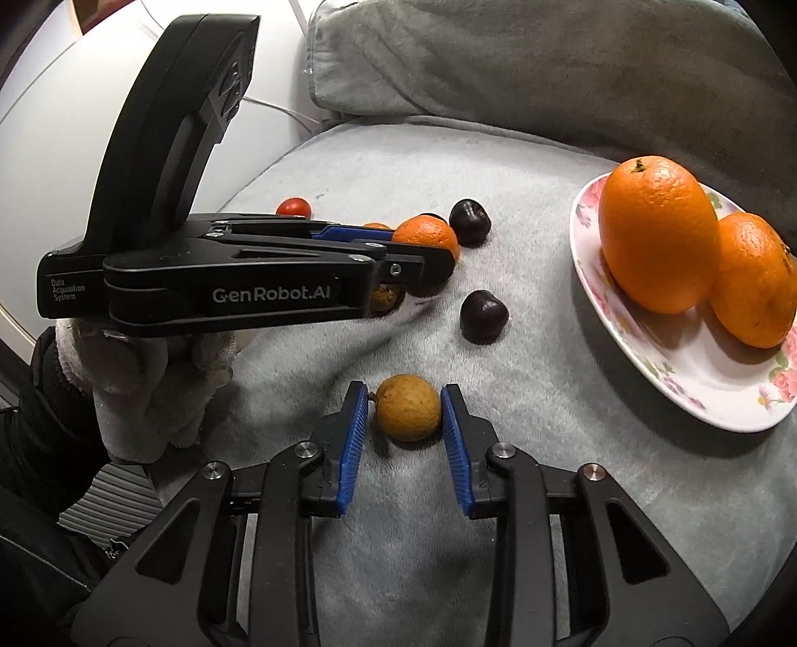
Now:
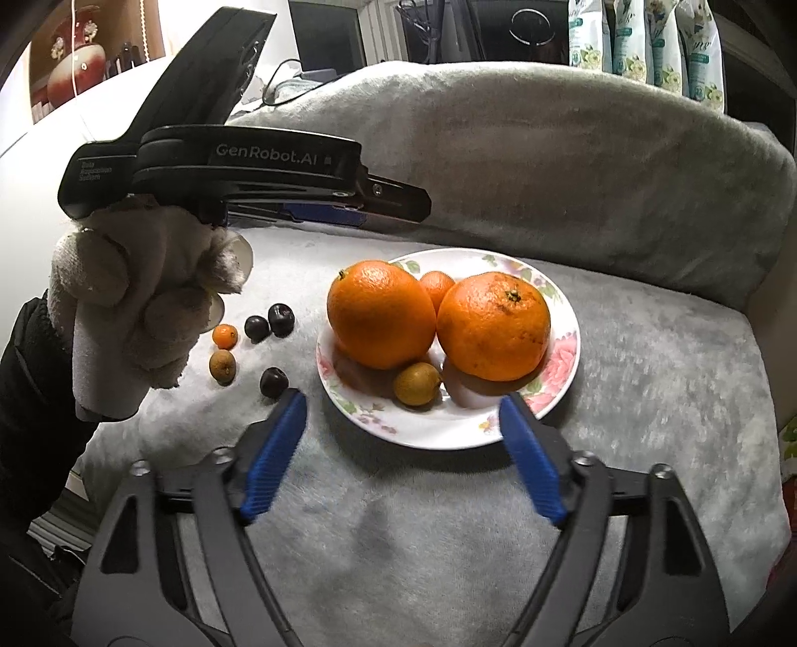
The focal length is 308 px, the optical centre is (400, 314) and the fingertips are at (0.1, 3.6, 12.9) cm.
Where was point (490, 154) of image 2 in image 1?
[709, 84]
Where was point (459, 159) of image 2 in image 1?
[678, 79]
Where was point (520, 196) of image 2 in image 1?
[729, 139]
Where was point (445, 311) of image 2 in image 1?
[733, 250]
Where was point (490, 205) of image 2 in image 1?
[697, 140]
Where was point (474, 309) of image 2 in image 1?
[767, 256]
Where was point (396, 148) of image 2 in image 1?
[603, 45]
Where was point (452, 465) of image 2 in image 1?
[718, 448]
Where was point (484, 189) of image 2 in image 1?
[696, 120]
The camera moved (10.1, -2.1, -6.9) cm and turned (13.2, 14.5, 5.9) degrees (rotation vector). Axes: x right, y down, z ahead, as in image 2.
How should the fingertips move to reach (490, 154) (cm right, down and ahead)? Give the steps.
Same point in image 1: (709, 84)
Lens distortion: too large to triangulate
Depth by eye ~ 24.5 cm
Right of the camera ~ 8.3 cm
Down from the camera ~ -14.7 cm
From the fingertips = (right, down, depth) - fingertips = (8.3, -14.7, 24.5) - (0.1, 3.6, 12.9) = (8.2, -18.3, 11.6) cm
Between the fingers? no
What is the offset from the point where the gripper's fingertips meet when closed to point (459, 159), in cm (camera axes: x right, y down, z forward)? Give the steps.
Same point in image 1: (678, 79)
Lens distortion: too large to triangulate
Depth by eye ~ 26.1 cm
Right of the camera ~ 5.6 cm
Down from the camera ~ -14.7 cm
From the fingertips = (right, down, depth) - fingertips = (5.6, -14.7, 26.1) - (0.1, 3.6, 12.9) = (5.5, -18.3, 13.2) cm
Between the fingers? no
